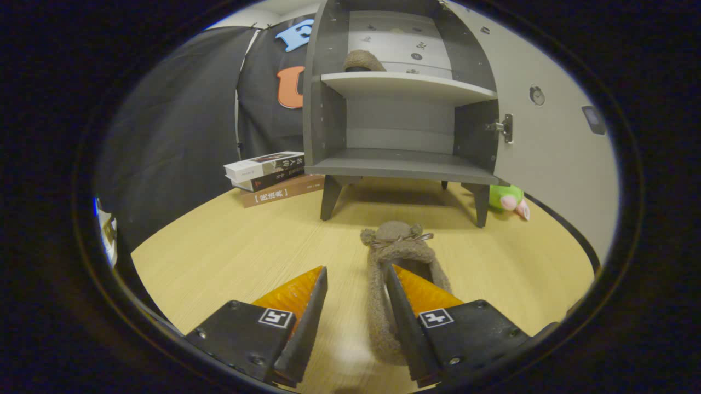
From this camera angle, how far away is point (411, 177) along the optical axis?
280mm

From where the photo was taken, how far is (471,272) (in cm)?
20.1

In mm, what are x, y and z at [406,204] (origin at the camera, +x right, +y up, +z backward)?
(128, -17, -431)

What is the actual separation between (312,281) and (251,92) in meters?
1.039

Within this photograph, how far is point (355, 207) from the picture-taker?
0.422 meters

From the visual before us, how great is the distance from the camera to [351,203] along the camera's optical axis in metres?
0.441

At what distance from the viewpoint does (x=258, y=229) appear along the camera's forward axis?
0.322 metres

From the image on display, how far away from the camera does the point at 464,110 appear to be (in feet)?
1.147

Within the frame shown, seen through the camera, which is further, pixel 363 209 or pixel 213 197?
pixel 213 197

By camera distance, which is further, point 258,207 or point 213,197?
point 213,197

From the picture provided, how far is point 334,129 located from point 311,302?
0.408 metres

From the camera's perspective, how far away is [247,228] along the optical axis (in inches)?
12.65

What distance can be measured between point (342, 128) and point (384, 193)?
9.60 inches

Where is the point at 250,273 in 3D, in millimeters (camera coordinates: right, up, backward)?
(-158, -129, -206)

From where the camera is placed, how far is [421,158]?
37.9cm

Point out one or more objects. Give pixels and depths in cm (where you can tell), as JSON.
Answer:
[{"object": "green plush toy", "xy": [510, 200]}, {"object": "brown fuzzy slipper", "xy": [395, 245]}, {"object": "wooden table", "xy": [235, 257], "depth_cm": 23.3}, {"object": "grey shoe cabinet", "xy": [403, 164], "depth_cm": 31.9}]

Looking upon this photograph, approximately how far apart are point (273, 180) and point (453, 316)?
511 mm

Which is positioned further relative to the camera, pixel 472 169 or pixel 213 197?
pixel 213 197
